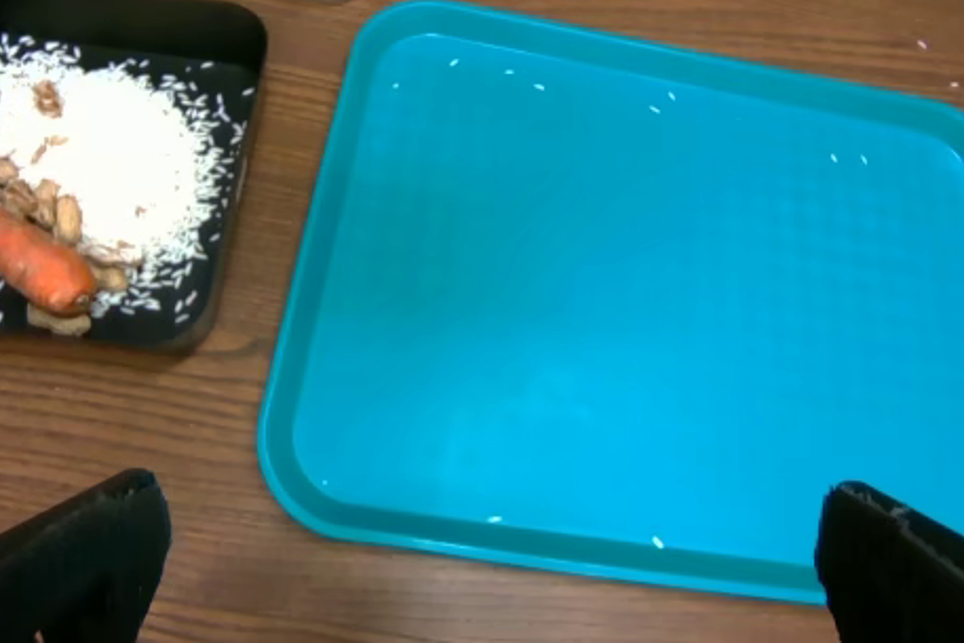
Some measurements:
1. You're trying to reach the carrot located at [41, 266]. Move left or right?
left
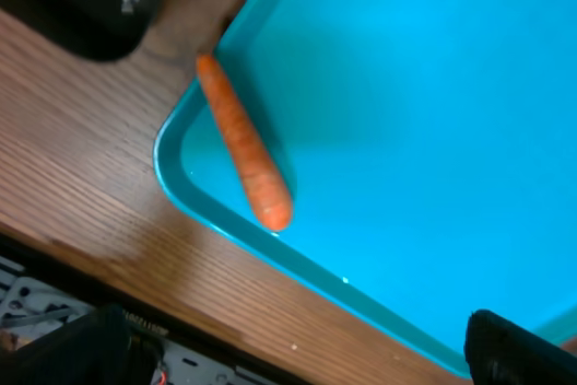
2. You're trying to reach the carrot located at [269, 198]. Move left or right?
left
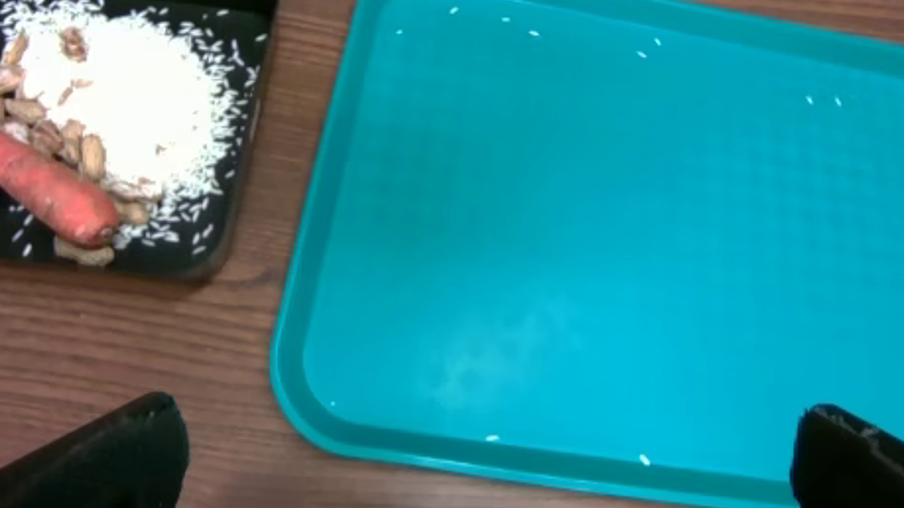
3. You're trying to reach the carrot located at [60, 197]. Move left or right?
left
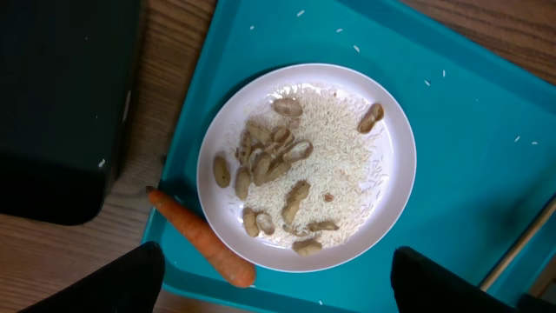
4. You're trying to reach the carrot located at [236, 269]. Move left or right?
left
